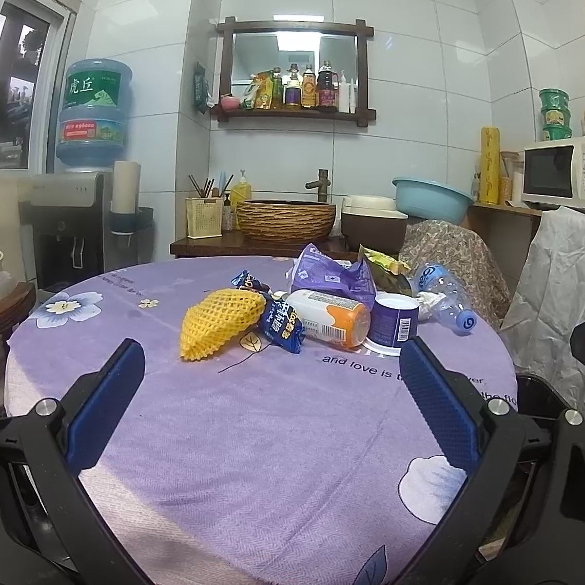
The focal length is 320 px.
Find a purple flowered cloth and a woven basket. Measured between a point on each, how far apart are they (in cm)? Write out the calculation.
Purple flowered cloth: pixel (304, 468), depth ≈ 19.4 cm
Woven basket: pixel (264, 220), depth ≈ 107.3 cm
Difference across the image ≈ 27.0 cm
Depth difference = 107.3 − 19.4 = 87.9 cm
Total distance = √(difference across the image² + depth difference²) = √(27.0² + 87.9²) = 92.0 cm
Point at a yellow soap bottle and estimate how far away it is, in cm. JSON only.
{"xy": [241, 192], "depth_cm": 140.1}
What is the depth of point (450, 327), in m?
0.434
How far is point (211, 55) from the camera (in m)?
1.293
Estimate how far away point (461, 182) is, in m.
1.364
